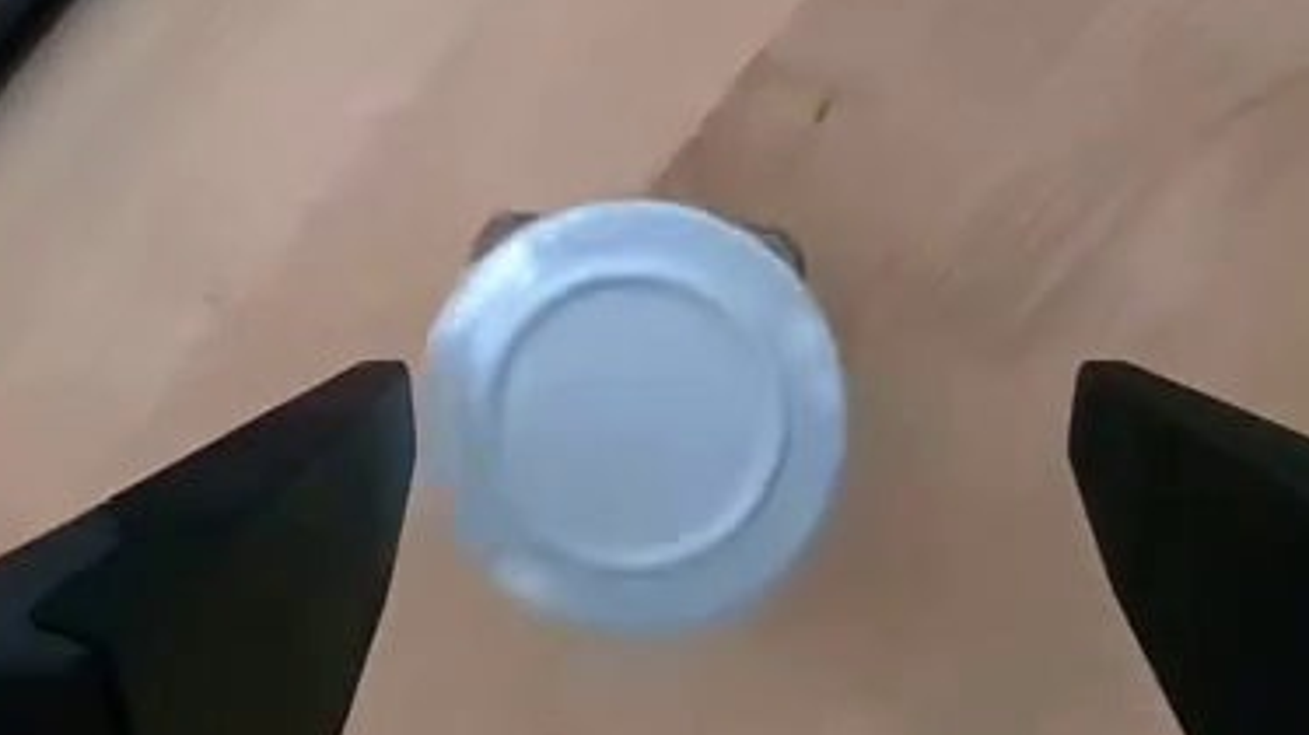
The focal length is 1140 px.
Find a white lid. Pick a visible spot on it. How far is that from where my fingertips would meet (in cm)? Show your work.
Where the fingertips would meet: at (736, 429), depth ≈ 11.0 cm
White lid: at (631, 414), depth ≈ 11.4 cm
Forward = object depth - fingertip depth = 11.4 - 11.0 = 0.4 cm
Right of the fingertips ≈ -1.0 cm
Down from the fingertips ≈ -0.1 cm
Total distance = √(forward² + right² + down²) = √(0.4² + (-1.0)² + (-0.1)²) = 1.1 cm
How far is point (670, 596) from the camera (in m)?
0.115
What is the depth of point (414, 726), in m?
0.220
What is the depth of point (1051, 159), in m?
0.219
